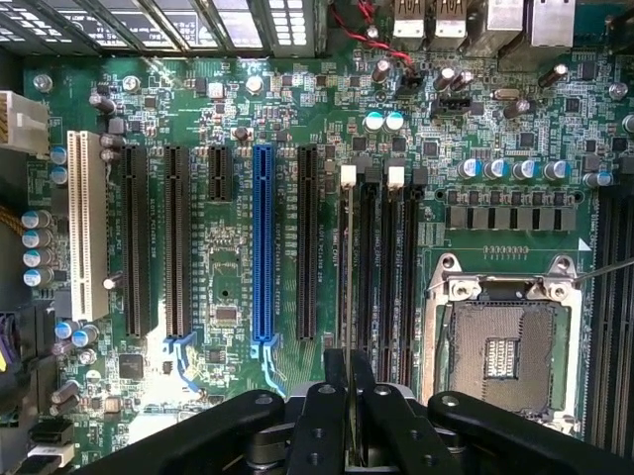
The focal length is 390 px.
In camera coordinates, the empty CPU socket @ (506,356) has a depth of 18.9cm.
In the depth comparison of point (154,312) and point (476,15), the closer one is point (476,15).
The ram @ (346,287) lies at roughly 18.7cm from the camera.
